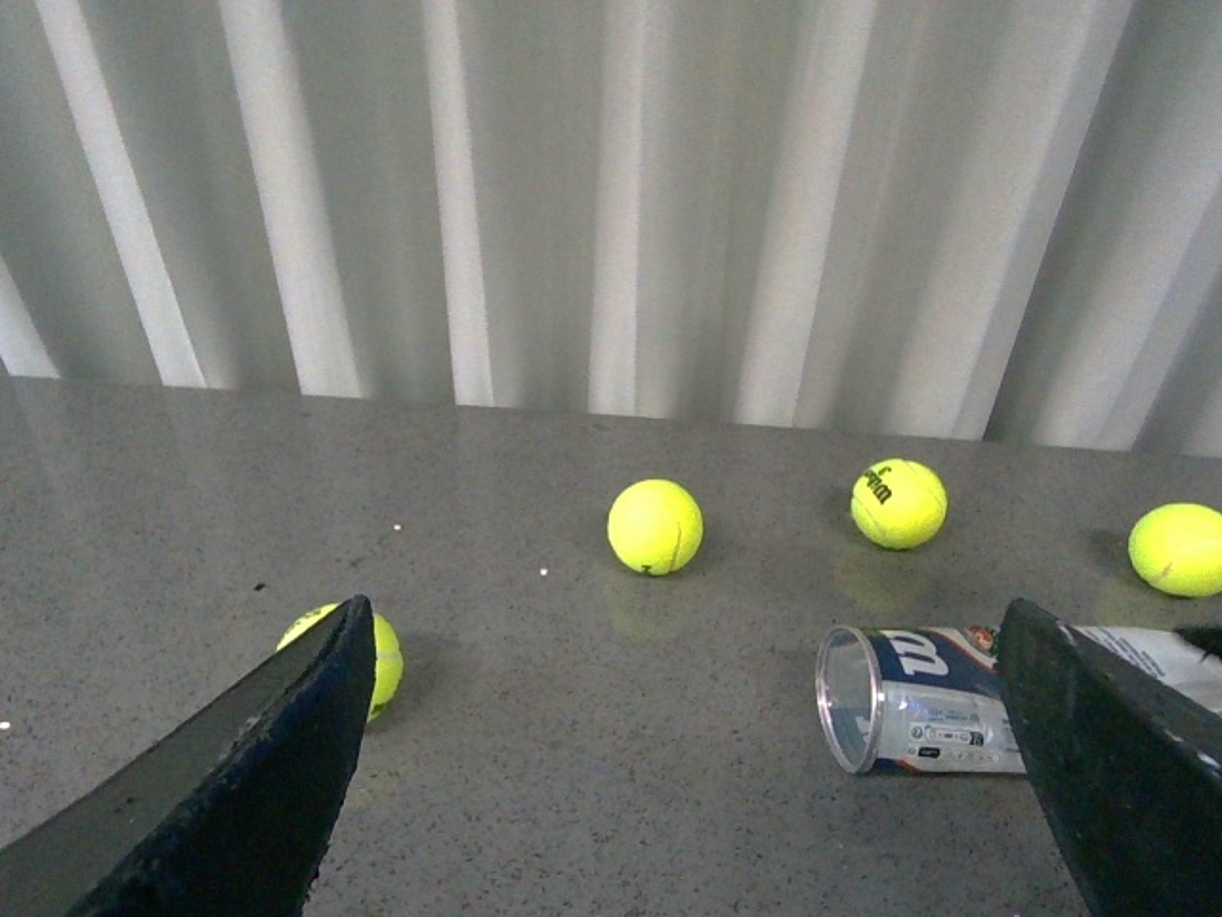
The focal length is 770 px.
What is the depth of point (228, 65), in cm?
62.1
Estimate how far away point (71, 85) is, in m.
0.616
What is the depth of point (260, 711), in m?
0.076
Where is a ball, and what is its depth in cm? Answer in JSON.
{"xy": [655, 524], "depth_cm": 52.3}
